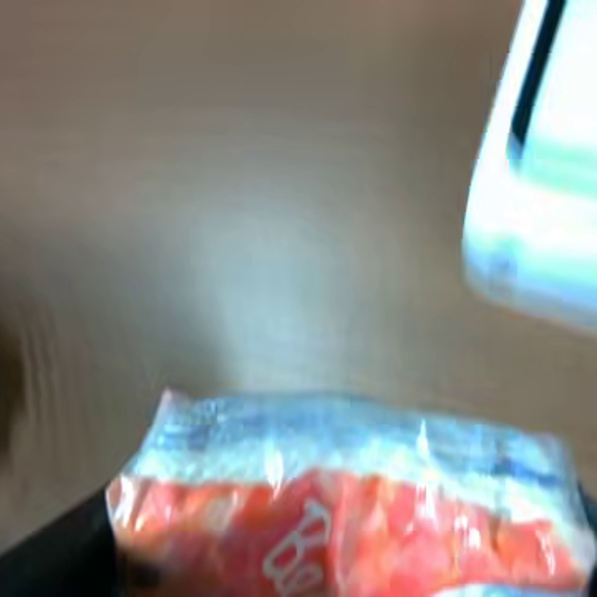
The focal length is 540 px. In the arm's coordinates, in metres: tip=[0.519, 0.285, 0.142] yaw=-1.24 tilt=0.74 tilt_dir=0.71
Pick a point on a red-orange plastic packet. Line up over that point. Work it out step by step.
Red-orange plastic packet: pixel (350, 496)
Where the gripper would land: (343, 493)
Gap right in the picture ≈ 0.010 m
Gap up in the picture ≈ 0.003 m
Picture right, in the arm's axes = (cos(yaw), sin(yaw)) = (cos(-1.24), sin(-1.24)) = (0.325, -0.946)
Picture up, in the arm's axes = (-sin(yaw), cos(yaw)) = (0.946, 0.325)
Move = gap right × picture right + gap up × picture up = 0.010 × (0.325, -0.946) + 0.003 × (0.946, 0.325) = (0.006, -0.008) m
Goal = tip + move = (0.519, 0.285) + (0.006, -0.008) = (0.525, 0.277) m
Distance to move = √(0.006² + (-0.008)²) = 0.010 m
Lined up before the move (within 0.02 m)? 0.010 < 0.02, so yes
